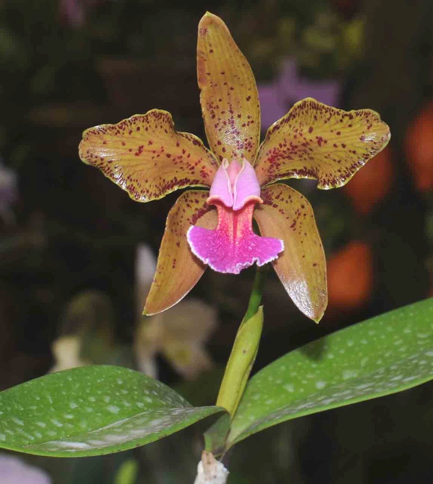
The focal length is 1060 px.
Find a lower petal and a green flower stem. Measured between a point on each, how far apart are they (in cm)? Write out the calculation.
Lower petal: pixel (298, 247), depth ≈ 29.1 cm
Green flower stem: pixel (243, 349), depth ≈ 27.7 cm
Gap in the image plane ≈ 3.1 cm
Depth gap = 29.1 - 27.7 = 1.4 cm
Distance = sqrt(gap in the image plane^2 + depth gap^2) = sqrt(3.1^2 + 1.4^2) = 3.4 cm
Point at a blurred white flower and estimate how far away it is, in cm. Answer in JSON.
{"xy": [171, 328], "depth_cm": 48.8}
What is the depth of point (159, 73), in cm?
69.3
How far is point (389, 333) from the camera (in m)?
0.301
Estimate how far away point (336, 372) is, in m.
0.297
